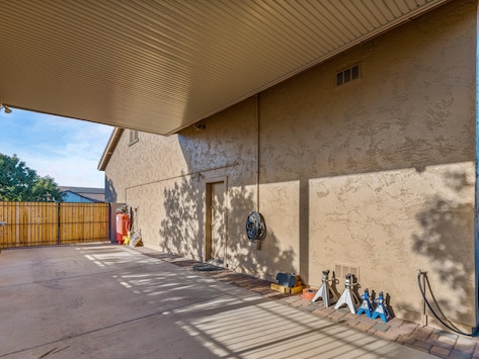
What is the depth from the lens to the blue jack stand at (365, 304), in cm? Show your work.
Opposite edges: (367, 288), (360, 314)
Physical span parallel to the image plane ≈ 35.4 cm
Span in pixels = √((367 − 360)² + (314 − 288)²) = 27 px
Focal length ≈ 270 px
Depth = focal length × physical span / span in pixels = 270 × 35.4 / 27 = 354.0 cm
